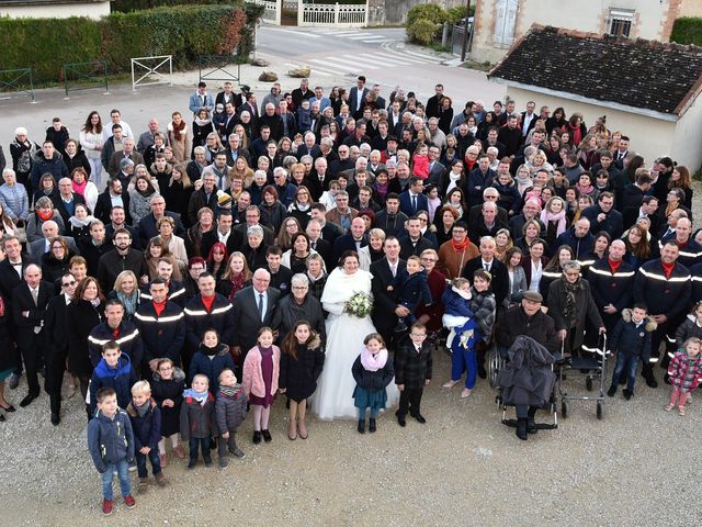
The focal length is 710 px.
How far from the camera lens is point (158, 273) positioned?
799 centimetres

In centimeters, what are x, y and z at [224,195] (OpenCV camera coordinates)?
(-177, -94, 985)

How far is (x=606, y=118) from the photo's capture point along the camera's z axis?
15.7 metres

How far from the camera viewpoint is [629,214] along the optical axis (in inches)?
438

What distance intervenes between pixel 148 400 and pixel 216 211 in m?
3.87

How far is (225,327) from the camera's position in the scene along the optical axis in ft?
25.0

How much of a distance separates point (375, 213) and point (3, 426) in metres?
5.37

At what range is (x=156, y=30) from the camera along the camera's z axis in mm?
26016

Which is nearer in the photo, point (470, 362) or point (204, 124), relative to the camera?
point (470, 362)

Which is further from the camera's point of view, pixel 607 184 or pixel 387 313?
pixel 607 184

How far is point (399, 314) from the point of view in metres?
8.23

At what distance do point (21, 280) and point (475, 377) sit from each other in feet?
17.5

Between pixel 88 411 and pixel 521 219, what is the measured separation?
6151 millimetres

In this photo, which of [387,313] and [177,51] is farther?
[177,51]

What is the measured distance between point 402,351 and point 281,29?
116 feet

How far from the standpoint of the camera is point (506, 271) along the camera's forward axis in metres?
8.58

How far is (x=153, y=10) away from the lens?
1038 inches

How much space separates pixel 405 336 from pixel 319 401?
1.22 meters

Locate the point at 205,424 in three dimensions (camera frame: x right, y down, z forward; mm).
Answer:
(-1415, 1565, 6883)

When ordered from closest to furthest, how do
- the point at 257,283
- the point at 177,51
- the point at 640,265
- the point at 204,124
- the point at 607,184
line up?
1. the point at 257,283
2. the point at 640,265
3. the point at 607,184
4. the point at 204,124
5. the point at 177,51

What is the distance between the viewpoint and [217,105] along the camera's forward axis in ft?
47.8

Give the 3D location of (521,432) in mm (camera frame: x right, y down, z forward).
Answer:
(1883, 1858, 7801)

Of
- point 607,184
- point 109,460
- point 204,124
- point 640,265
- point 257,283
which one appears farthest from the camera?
point 204,124
